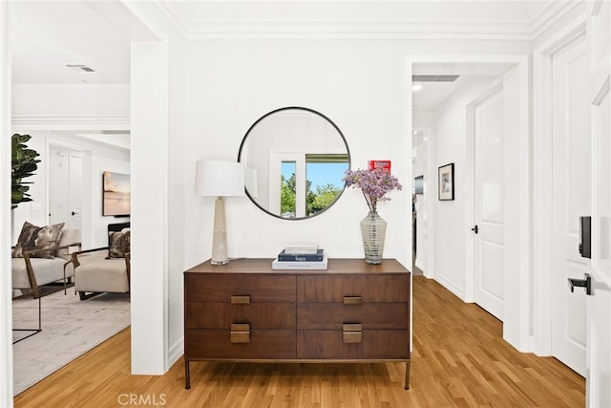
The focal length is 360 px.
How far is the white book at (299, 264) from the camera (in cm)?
232.2
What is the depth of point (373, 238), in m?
2.480
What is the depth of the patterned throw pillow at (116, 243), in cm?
448.8
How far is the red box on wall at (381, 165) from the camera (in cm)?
272.5
